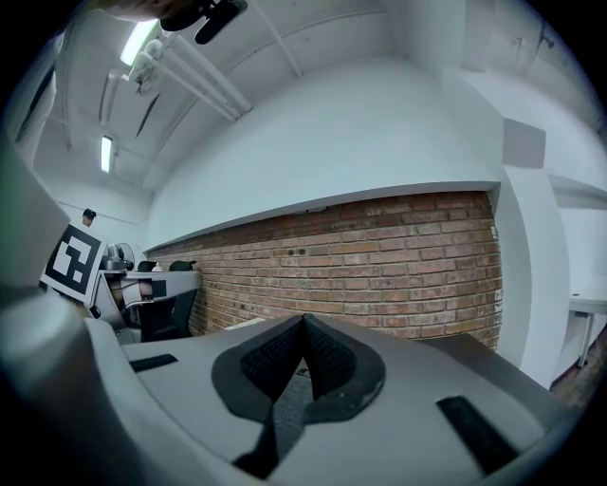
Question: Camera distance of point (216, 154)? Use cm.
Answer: around 126.8 centimeters

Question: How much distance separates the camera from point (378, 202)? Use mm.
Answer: around 658 millimeters

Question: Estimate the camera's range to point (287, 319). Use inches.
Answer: around 3.9 inches

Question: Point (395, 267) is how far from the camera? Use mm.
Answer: around 580 millimeters

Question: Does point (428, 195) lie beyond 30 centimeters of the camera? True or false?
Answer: true

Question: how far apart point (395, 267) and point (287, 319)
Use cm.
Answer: around 64.3 centimeters

